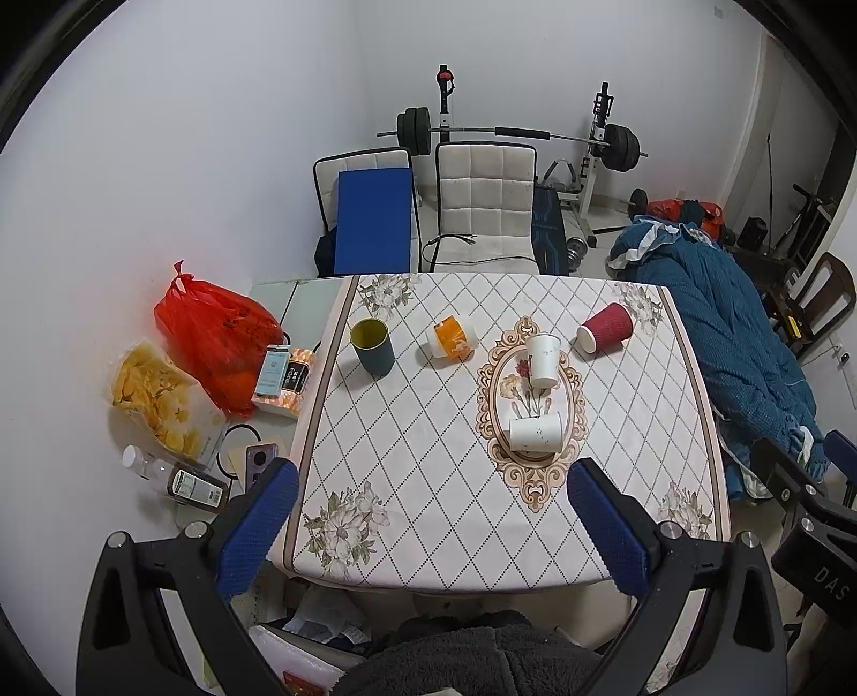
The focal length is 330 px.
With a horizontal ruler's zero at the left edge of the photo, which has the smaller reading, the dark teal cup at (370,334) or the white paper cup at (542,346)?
the dark teal cup

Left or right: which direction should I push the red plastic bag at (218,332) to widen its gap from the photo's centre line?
left

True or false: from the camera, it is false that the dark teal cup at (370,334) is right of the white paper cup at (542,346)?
true

